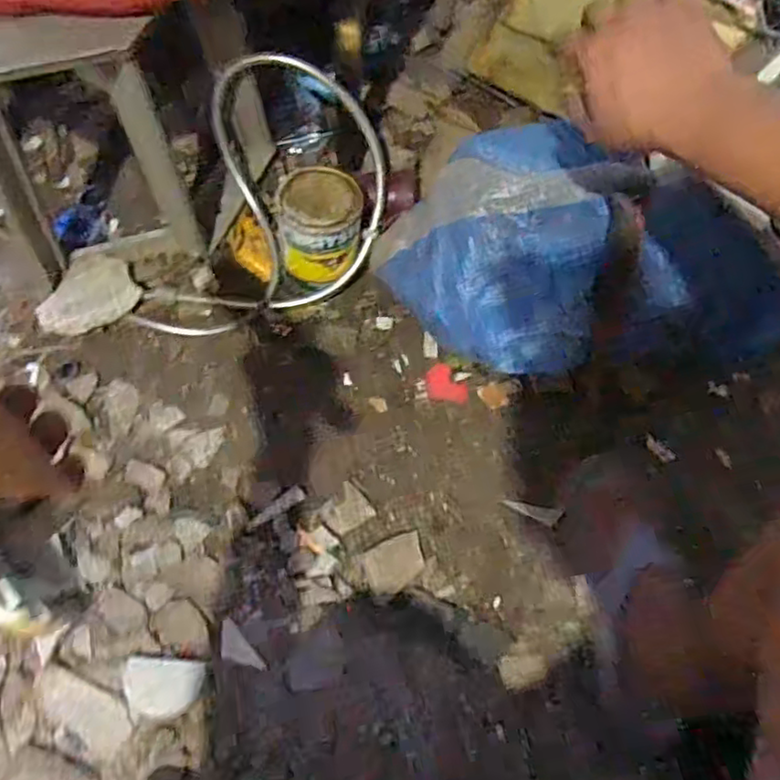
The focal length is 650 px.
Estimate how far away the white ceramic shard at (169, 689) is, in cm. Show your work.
Endpoints: (120, 679), (207, 679)
True size ≈ 9.0 cm
Size in the image = 207 − 120 = 87 px
Depth = focal length × true size ÷ size in the image = 650 × 9.0 ÷ 87 = 67.2 cm
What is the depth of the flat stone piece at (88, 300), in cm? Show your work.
Endpoints: (38, 324), (130, 270)
True size ≈ 13.8 cm
Size in the image = √((130 − 38)² + (324 − 270)²) = 107 px
Depth = focal length × true size ÷ size in the image = 650 × 13.8 ÷ 107 = 83.8 cm
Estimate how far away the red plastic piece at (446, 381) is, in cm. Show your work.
Endpoints: (423, 384), (468, 384)
True size ≈ 5.8 cm
Size in the image = 468 − 423 = 45 px
Depth = focal length × true size ÷ size in the image = 650 × 5.8 ÷ 45 = 83.8 cm
